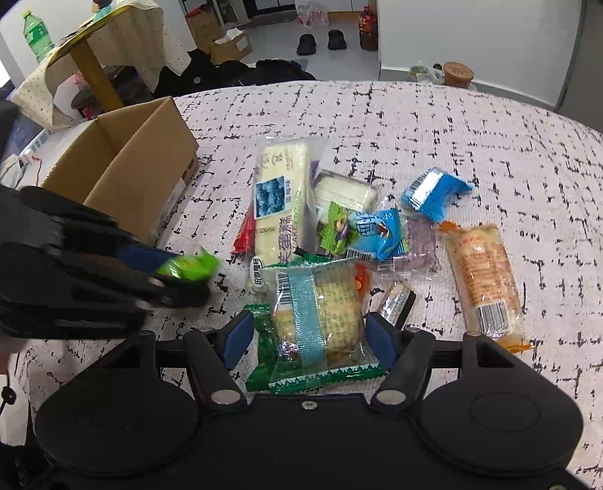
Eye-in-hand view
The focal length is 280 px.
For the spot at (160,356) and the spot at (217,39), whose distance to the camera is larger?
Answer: the spot at (217,39)
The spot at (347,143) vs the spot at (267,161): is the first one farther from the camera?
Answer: yes
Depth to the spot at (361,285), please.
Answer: around 7.3 inches
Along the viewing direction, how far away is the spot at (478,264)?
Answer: around 6.5 inches
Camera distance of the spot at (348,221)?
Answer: around 7.5 inches
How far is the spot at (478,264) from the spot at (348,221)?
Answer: around 3.7 inches
